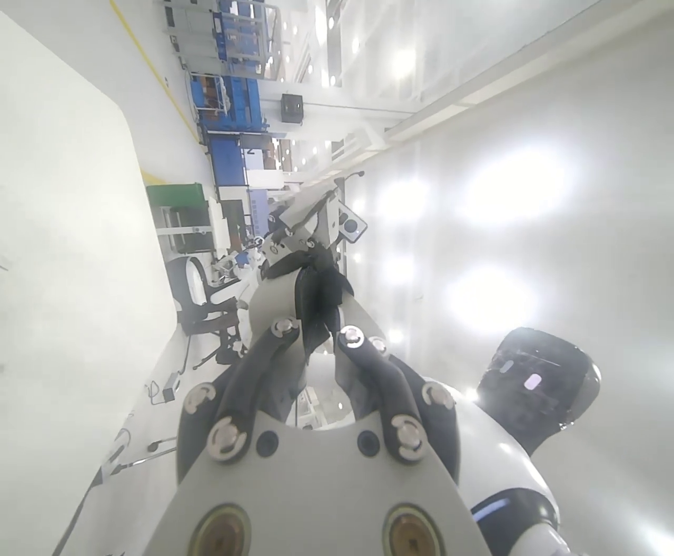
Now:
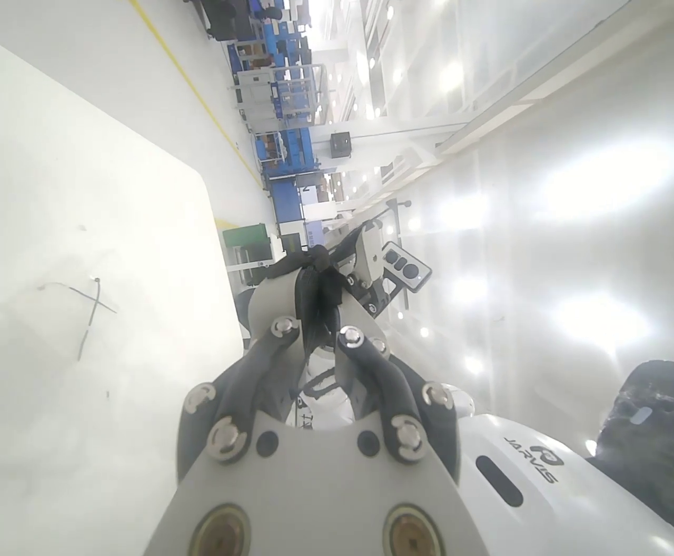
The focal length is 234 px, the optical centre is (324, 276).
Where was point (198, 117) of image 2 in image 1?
[110, 30]
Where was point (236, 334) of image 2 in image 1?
[168, 305]
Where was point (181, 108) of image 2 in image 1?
[84, 12]
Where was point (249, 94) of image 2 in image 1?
[184, 19]
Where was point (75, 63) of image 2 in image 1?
out of view
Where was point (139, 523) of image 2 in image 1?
[53, 508]
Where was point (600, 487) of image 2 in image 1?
[477, 418]
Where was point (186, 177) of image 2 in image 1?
[101, 109]
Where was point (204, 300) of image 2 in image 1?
[128, 266]
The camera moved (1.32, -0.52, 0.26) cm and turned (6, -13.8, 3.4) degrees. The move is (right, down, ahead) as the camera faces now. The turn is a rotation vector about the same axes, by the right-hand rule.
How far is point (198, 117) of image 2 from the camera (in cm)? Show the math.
Same point in image 1: (110, 30)
Lens distortion: small
Corrected for the turn = (110, 30) rotated by (-6, 13.8, -3.4) degrees = (199, 117)
Shift in x = 199 - 198 = 1 px, too small to triangulate
Depth by eye ≈ 257.0 cm
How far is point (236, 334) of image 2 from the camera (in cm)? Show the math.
Same point in image 1: (168, 305)
Lens distortion: small
Corrected for the turn = (168, 305) rotated by (-6, 13.8, -3.4) degrees = (240, 332)
Shift in x = 240 - 236 = 4 px, too small to triangulate
Depth by eye ≈ 76.9 cm
